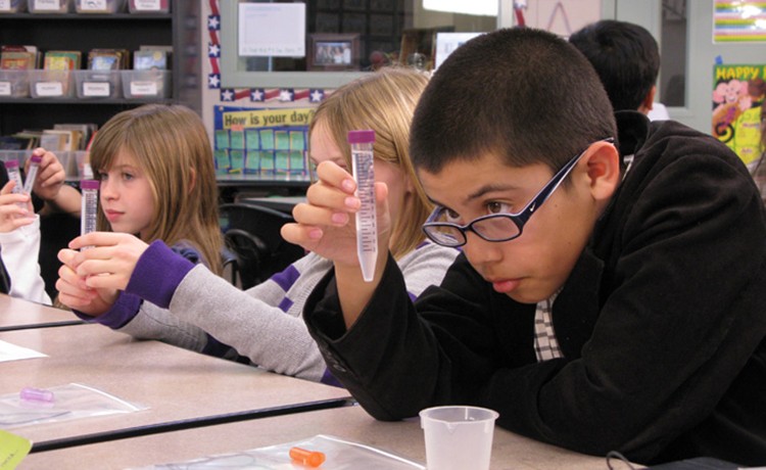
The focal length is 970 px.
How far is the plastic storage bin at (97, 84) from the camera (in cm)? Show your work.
Endpoints: (74, 84), (121, 84)
Physical size ≈ 20.2 cm
Size in the image = 121 − 74 = 47 px
Depth = focal length × physical size / size in the image = 970 × 20.2 / 47 = 416.9 cm
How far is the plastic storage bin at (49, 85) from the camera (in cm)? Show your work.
Endpoints: (29, 83), (73, 83)
Physical size ≈ 19.5 cm
Size in the image = 73 − 29 = 44 px
Depth = focal length × physical size / size in the image = 970 × 19.5 / 44 = 429.9 cm
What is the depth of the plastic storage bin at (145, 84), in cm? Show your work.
Endpoints: (121, 83), (169, 83)
Physical size ≈ 20.9 cm
Size in the image = 169 − 121 = 48 px
Depth = focal length × physical size / size in the image = 970 × 20.9 / 48 = 422.4 cm
